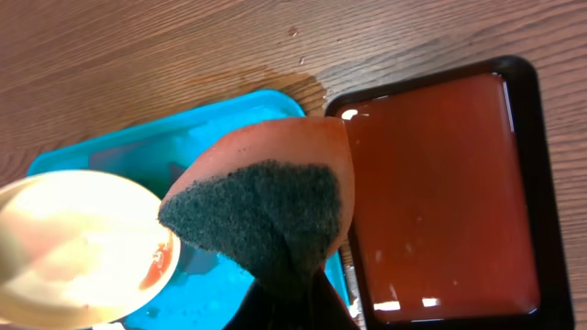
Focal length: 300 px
- the sponge located at (267, 215) camera depth: 8 centimeters
- the point at (228, 124) distance to camera: 36 centimeters
- distance from the sponge located at (267, 215) to the point at (51, 262): 36 centimeters
